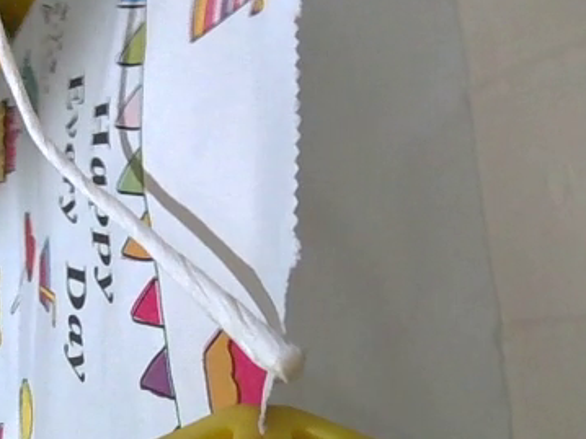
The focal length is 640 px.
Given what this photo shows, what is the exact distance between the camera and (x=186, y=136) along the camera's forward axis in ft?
0.462

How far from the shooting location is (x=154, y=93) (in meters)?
0.154

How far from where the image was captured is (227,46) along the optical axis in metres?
0.134

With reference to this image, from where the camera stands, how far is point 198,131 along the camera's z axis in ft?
0.452

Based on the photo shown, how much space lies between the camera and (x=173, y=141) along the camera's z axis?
0.474 ft

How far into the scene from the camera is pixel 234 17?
134mm
